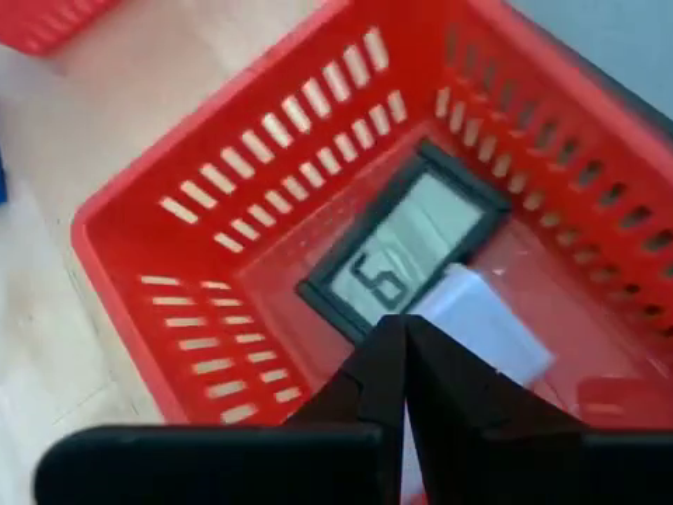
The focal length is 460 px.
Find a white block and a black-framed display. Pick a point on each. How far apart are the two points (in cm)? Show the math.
White block: at (485, 326), depth ≈ 11.9 cm
Black-framed display: at (404, 258), depth ≈ 13.8 cm
Gap across the image ≈ 2.6 cm
Depth gap = 13.8 - 11.9 = 1.9 cm
Straight-line distance = √(gap across the image² + depth gap²) = √(2.6² + 1.9²) = 3.2 cm
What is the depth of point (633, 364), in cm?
12.5
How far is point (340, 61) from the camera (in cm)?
11.9
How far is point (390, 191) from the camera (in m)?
0.144
